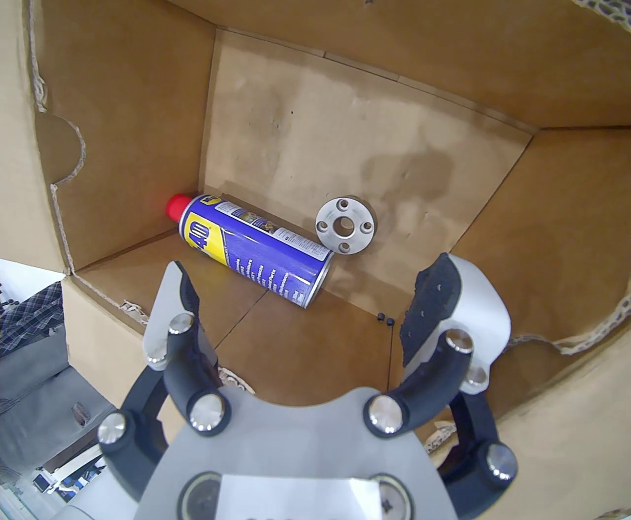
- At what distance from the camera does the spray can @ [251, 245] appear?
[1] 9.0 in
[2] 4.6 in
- 1
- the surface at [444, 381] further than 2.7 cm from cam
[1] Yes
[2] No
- 1
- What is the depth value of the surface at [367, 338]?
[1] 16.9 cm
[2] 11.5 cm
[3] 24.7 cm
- 3
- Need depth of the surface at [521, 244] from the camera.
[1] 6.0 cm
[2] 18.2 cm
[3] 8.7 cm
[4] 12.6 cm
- 4
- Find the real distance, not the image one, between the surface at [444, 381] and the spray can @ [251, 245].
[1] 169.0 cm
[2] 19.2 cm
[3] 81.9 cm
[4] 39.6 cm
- 2
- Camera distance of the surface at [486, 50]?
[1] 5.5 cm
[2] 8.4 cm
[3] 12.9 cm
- 2
